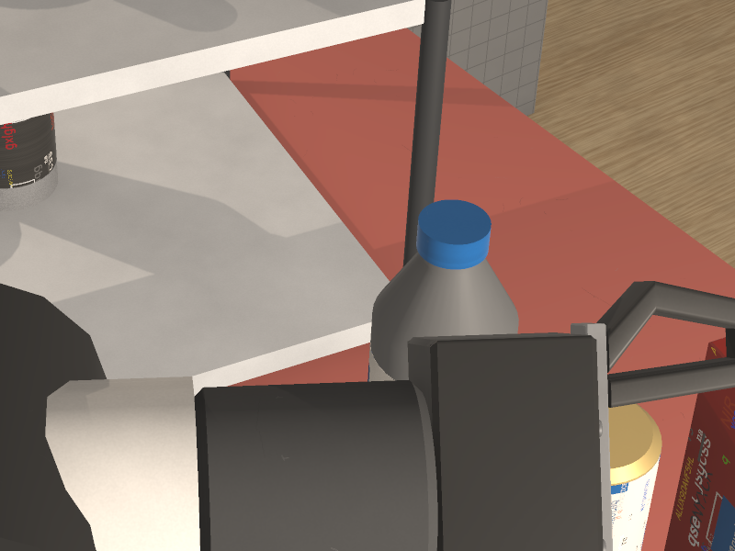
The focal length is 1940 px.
[request] What's the depth to the spot at pixel (429, 273)? Report lengths in m.
[reply] Around 0.797 meters
[request] What's the depth to the spot at pixel (385, 271)? Report lengths in m.
[reply] Around 1.031 meters
[request] What's the depth to the spot at pixel (206, 420)? Report lengths in m.
[reply] Around 0.536 meters
[request] What's the depth to the spot at pixel (267, 198)? Report lengths in m.
[reply] Around 1.052 meters
